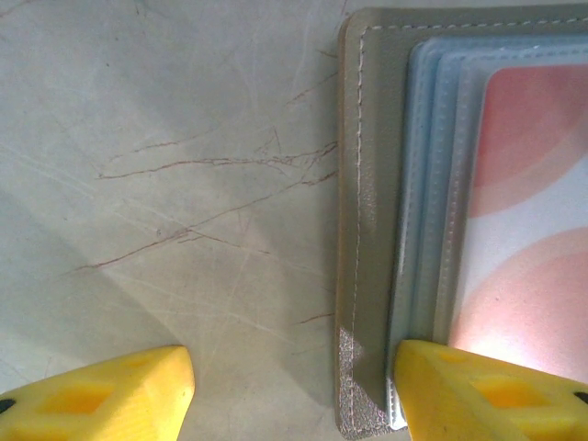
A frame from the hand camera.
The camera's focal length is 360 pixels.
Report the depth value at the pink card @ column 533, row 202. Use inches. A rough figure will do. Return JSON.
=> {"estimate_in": 3}
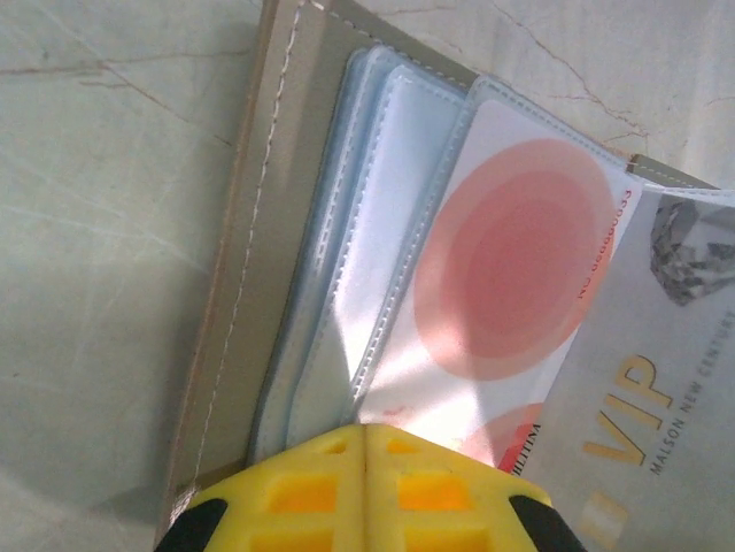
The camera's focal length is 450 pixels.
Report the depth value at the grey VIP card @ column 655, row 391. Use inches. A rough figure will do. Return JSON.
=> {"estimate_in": 4}
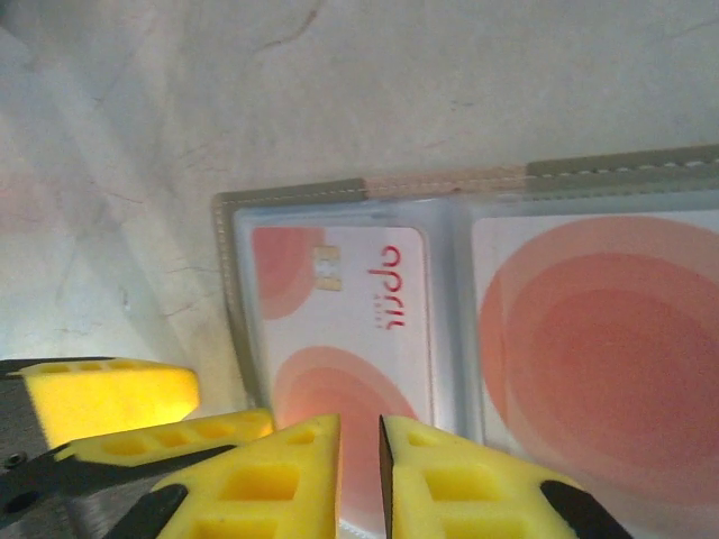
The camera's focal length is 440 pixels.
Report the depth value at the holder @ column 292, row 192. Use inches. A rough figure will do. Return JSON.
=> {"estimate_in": 5}
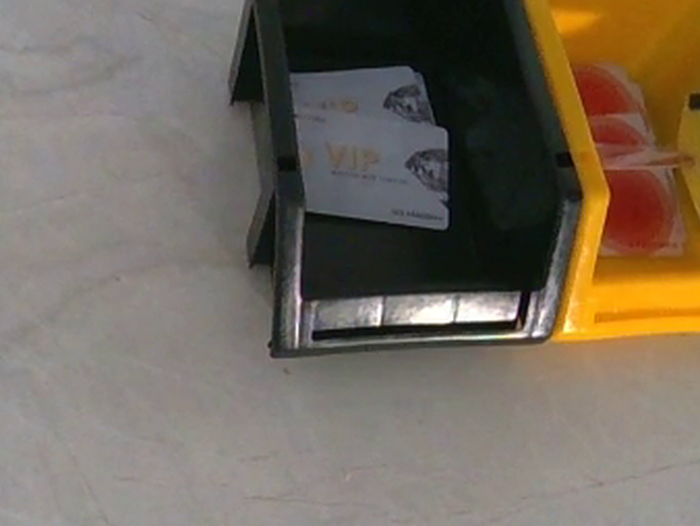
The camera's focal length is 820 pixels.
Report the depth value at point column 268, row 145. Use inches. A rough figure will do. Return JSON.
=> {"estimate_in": 13}
